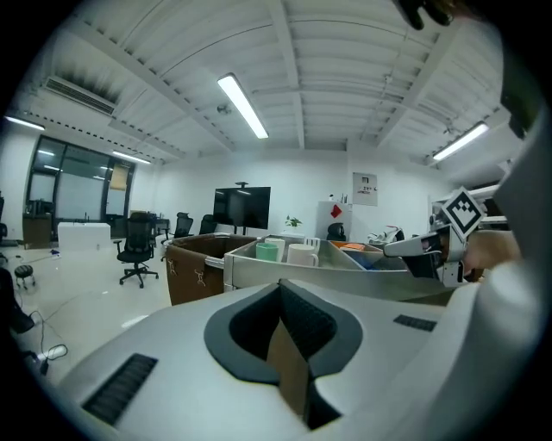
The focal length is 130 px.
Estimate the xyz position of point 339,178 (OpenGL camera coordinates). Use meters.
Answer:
(1.181, 0.763, -2.320)

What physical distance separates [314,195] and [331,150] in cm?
103.0

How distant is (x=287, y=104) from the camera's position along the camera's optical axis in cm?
157.9

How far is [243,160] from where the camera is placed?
2.816 m

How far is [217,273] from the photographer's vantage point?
31.4 centimetres

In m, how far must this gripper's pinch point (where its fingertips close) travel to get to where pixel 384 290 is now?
0.289

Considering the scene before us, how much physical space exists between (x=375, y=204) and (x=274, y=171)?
204.5cm

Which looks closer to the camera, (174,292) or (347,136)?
(174,292)

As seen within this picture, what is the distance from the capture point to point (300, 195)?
8.180ft

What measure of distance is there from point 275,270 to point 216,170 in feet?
11.091

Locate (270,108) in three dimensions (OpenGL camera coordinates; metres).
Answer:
(-0.122, 1.727, -1.693)

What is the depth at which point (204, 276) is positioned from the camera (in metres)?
0.321

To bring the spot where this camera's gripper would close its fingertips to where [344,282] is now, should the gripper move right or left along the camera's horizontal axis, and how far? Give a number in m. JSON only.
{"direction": "right", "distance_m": 0.136}

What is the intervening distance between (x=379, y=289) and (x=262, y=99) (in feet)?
7.651

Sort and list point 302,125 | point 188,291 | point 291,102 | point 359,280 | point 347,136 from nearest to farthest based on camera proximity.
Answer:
1. point 359,280
2. point 188,291
3. point 291,102
4. point 302,125
5. point 347,136

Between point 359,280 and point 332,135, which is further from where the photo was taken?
point 332,135

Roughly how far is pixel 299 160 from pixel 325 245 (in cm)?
232.6

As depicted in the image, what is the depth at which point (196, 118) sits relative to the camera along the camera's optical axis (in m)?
1.669

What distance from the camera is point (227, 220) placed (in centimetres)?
234.9

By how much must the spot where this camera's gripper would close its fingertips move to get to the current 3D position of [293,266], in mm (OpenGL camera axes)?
(25, -51, -158)

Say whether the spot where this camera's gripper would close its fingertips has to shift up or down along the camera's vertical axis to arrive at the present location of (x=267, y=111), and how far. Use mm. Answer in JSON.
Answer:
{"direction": "up", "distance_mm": 1786}

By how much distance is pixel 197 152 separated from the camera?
316.2cm

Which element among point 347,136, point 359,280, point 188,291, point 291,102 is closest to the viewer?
point 359,280

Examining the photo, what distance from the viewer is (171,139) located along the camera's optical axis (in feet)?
7.952

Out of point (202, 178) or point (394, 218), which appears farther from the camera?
point (202, 178)

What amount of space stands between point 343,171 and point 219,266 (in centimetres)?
266.2

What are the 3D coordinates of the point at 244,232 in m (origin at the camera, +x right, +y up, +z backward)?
(-0.618, -0.274, -2.338)
